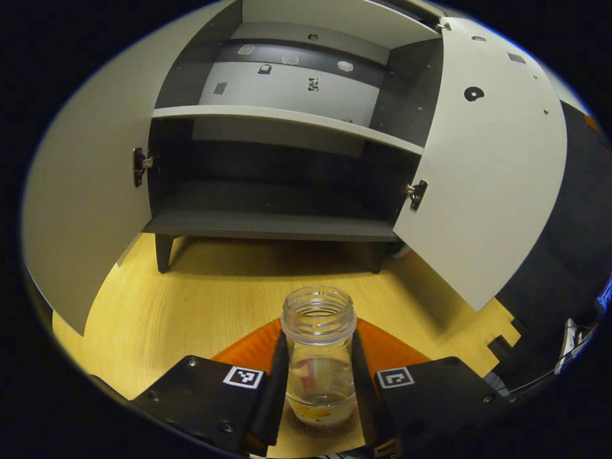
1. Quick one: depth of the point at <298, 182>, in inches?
Around 21.6in.
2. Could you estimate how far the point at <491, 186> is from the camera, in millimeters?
Around 178mm.
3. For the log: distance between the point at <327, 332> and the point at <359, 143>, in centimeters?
Around 55.9cm.
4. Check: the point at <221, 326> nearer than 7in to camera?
No.
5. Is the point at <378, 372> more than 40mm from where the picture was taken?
Yes.
